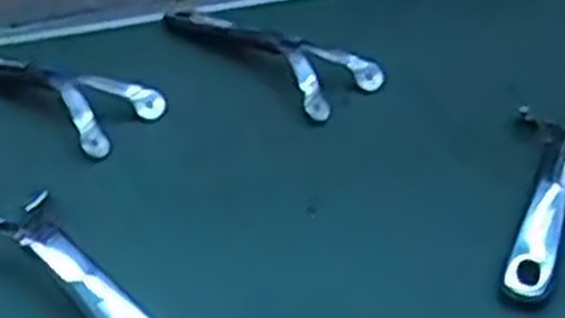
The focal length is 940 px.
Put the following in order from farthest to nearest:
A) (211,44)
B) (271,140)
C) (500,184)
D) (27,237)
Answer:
1. (211,44)
2. (271,140)
3. (500,184)
4. (27,237)

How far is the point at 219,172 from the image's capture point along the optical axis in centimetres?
76.0

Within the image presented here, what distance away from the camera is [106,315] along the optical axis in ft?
1.845

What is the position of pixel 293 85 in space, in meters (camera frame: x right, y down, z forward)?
(0.009, -0.061, 0.780)

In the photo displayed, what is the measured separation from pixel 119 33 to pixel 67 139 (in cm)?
18.4

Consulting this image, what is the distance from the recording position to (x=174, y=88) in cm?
80.2

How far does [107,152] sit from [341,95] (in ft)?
0.657

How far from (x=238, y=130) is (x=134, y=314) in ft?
0.752

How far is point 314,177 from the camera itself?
0.742 metres

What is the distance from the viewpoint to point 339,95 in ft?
2.586

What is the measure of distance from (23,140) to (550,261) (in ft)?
1.306

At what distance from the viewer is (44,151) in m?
0.720

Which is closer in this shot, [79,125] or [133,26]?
[79,125]

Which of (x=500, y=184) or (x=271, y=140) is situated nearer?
(x=500, y=184)

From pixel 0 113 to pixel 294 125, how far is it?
236mm

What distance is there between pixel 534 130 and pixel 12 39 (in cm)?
47.8

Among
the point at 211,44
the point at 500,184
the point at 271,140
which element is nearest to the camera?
the point at 500,184

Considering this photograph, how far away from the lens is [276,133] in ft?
2.488

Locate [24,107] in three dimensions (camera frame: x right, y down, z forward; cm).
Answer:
(-20.6, -4.1, 74.9)

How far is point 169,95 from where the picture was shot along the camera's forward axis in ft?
2.621

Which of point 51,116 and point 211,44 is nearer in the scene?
point 51,116

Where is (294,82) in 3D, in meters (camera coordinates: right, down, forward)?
(0.010, -0.063, 0.780)

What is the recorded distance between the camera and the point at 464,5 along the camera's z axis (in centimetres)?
106.1
